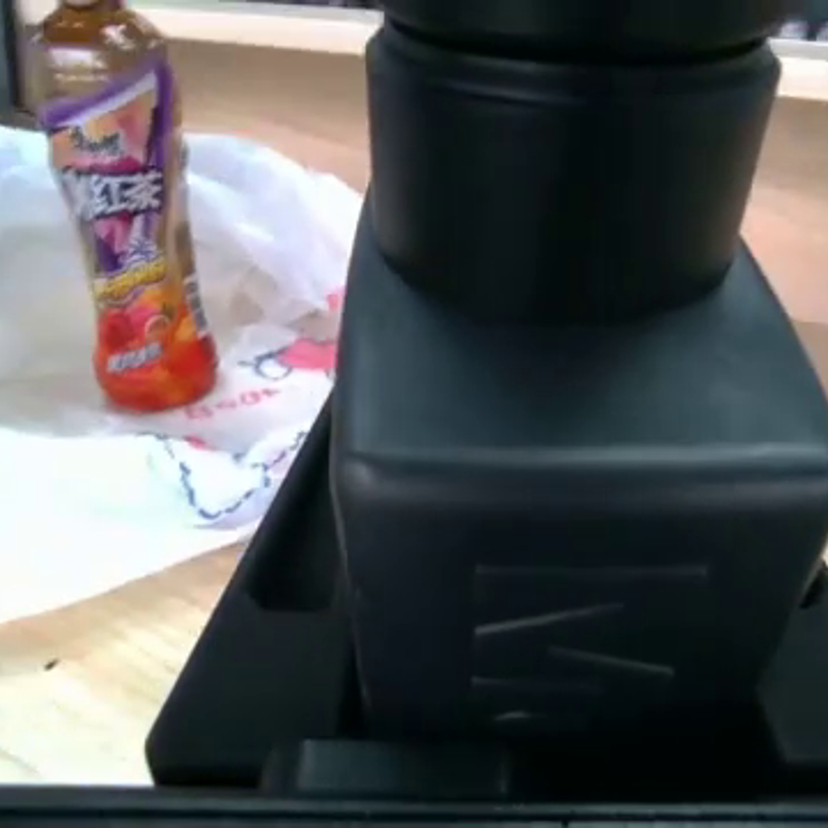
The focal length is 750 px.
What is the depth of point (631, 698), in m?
0.067
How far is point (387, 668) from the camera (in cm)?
6.4
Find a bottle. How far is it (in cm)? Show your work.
Pixel: (106, 88)
Edges: (71, 211), (185, 194)
Span in the image = sqrt((185 - 71)**2 + (211 - 194)**2) = 115 px
Real span ~ 5.2 cm
Distance = focal length * real span / span in the image = 750 * 5.2 / 115 = 33.9 cm
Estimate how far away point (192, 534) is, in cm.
29.2
